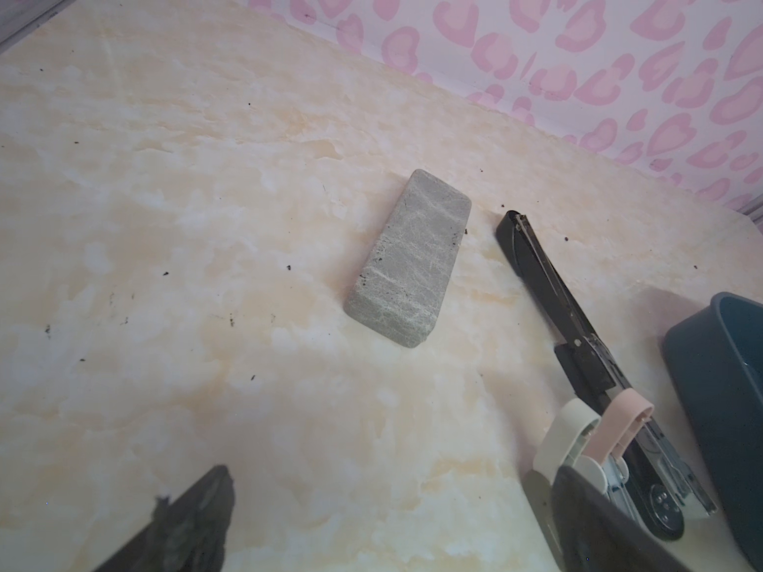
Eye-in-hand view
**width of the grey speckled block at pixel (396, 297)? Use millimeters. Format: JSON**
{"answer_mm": 64}

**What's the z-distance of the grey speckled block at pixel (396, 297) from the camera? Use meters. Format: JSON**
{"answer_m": 0.237}

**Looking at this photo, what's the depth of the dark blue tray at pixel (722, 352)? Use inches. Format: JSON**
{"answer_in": 11.8}

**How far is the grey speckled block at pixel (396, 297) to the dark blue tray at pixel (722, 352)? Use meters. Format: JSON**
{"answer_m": 0.308}

